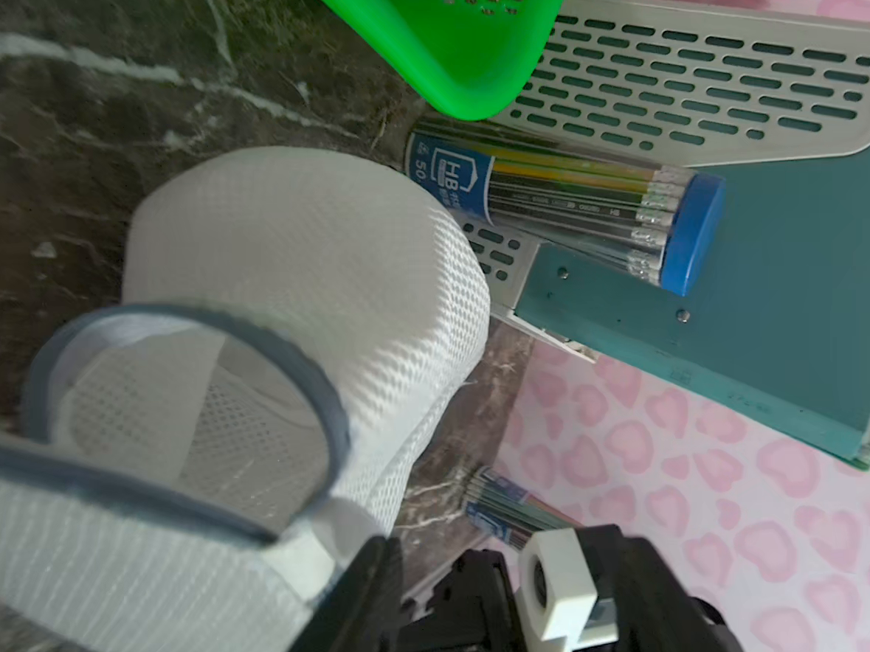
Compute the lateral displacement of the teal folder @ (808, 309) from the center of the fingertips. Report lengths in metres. 0.181 right
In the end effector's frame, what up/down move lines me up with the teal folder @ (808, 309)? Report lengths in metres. 0.060 down
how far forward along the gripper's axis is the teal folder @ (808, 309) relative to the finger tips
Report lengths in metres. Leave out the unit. 0.197
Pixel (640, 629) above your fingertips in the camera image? no
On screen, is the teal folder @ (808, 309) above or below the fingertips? above
